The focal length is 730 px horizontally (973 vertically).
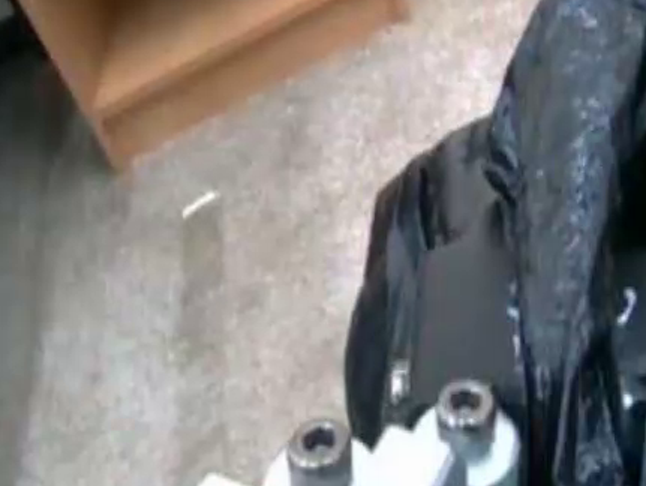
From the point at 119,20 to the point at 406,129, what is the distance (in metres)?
0.470

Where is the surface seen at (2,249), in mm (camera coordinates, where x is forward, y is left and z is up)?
(984, 381, -6)

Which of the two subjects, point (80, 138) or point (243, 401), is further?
point (80, 138)

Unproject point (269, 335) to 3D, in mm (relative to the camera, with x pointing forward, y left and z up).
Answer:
(719, 47, -65)

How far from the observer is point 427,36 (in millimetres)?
894

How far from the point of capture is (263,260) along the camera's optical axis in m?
0.784

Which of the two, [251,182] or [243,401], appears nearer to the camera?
[243,401]

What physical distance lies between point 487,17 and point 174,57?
38.6 centimetres

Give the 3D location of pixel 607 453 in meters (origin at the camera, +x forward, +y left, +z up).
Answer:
(0.091, -0.037, -0.021)

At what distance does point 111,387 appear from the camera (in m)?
0.765

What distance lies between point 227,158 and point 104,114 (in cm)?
16.1

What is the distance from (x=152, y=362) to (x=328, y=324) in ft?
0.608

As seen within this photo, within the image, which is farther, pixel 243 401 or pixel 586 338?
pixel 243 401

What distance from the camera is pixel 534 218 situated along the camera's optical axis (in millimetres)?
106

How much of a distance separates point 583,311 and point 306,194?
0.724 m

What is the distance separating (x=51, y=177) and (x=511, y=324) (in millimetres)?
1013

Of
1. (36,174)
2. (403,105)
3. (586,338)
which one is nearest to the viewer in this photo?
(586,338)

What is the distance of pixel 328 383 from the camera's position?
654 mm

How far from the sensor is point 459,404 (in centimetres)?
9.2

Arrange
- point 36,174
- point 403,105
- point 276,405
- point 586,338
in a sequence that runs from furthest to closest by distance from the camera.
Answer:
point 36,174 > point 403,105 > point 276,405 > point 586,338

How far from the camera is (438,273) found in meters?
0.115

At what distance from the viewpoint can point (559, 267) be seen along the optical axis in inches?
3.93

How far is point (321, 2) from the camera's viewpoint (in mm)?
916
